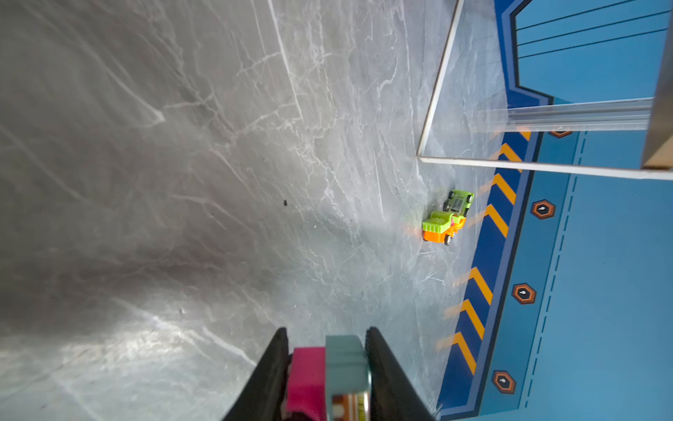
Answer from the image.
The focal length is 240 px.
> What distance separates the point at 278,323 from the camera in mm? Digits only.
151
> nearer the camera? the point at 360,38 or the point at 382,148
point at 360,38
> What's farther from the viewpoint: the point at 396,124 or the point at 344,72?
point at 396,124
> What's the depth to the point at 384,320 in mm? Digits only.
267
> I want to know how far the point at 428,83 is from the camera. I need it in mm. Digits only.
247
